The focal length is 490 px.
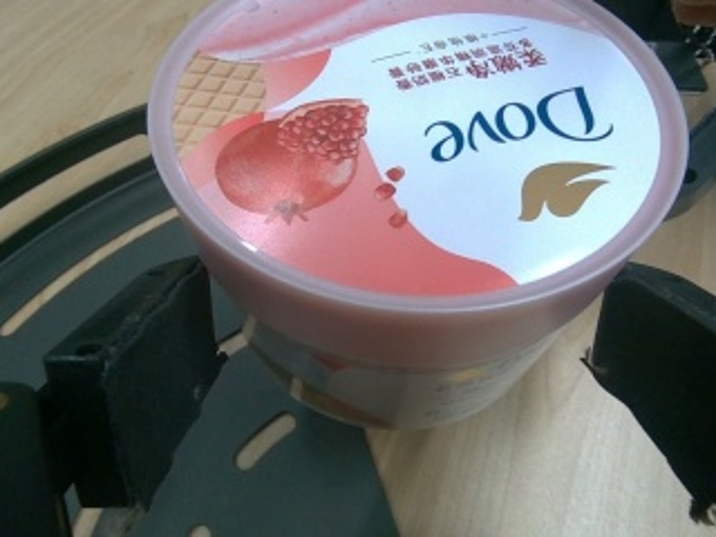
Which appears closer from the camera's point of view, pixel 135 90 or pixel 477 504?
pixel 477 504

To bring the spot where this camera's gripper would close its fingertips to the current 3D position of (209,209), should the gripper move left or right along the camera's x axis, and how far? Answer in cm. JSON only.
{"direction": "left", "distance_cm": 3.1}

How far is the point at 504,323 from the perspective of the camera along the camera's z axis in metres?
0.064

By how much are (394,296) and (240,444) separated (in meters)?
0.138

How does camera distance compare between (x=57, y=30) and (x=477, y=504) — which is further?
(x=57, y=30)

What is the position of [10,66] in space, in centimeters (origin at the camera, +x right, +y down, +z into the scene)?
(-22.5, -13.1, 31.3)

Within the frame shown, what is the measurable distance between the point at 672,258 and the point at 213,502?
8.29 inches

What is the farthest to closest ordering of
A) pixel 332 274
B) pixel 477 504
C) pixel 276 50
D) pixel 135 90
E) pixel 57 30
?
pixel 57 30
pixel 135 90
pixel 477 504
pixel 276 50
pixel 332 274

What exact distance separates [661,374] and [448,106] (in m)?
0.053

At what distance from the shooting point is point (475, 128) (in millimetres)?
75

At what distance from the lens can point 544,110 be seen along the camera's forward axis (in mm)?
77

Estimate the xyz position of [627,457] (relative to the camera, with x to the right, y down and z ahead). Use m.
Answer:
(0.094, 0.066, 0.168)

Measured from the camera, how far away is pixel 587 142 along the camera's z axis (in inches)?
2.91

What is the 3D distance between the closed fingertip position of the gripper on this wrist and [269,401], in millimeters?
93

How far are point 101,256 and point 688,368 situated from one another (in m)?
0.229

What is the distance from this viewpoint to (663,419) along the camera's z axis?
0.074m

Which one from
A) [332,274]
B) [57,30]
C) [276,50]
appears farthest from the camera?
[57,30]

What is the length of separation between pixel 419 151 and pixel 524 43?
3.1 centimetres

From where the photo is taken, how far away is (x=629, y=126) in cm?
7.5

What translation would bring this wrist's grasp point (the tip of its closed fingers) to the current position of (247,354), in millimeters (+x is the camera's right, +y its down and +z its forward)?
(-54, 27, 81)

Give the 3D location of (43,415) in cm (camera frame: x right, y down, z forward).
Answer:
(-4.1, 1.9, 6.3)

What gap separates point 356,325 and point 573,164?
0.040 m

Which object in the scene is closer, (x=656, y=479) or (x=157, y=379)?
(x=157, y=379)

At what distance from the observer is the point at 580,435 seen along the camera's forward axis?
0.568ft

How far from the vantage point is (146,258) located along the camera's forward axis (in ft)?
0.728

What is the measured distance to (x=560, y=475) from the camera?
0.545ft

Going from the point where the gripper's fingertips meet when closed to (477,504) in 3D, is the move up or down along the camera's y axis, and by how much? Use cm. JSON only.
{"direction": "down", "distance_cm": 7.2}
